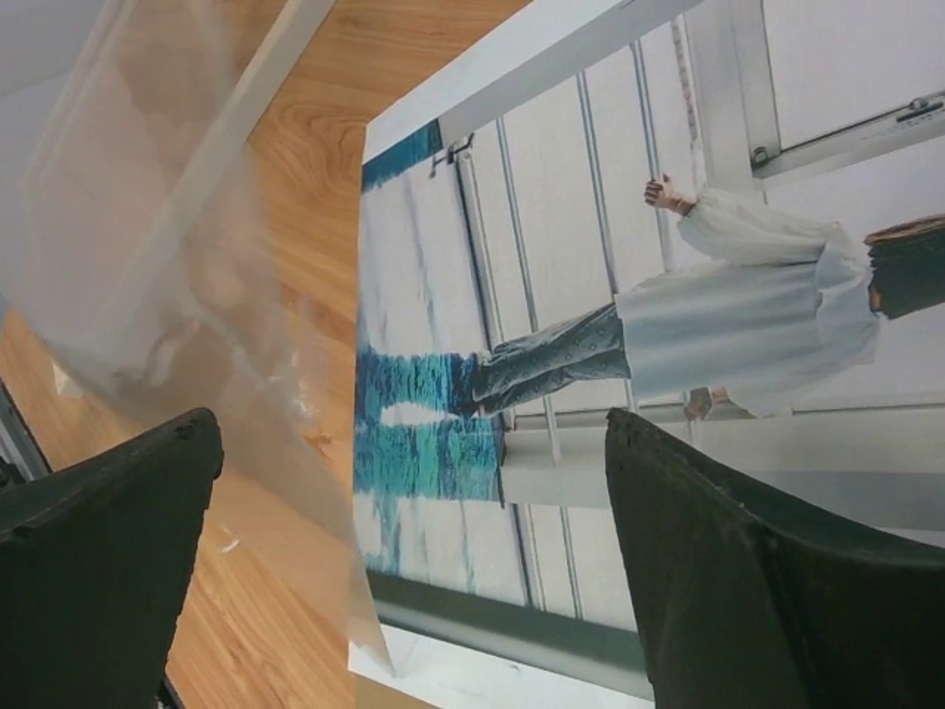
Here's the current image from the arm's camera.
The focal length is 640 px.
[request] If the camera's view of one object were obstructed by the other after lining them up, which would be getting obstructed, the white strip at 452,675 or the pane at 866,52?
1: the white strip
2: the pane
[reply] 1
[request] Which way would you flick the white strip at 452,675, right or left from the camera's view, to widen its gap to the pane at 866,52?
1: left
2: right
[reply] 1
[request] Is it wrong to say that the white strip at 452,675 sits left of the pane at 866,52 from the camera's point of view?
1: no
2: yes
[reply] 1
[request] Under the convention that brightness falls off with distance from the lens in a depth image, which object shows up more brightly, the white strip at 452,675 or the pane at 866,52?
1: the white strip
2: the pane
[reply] 2
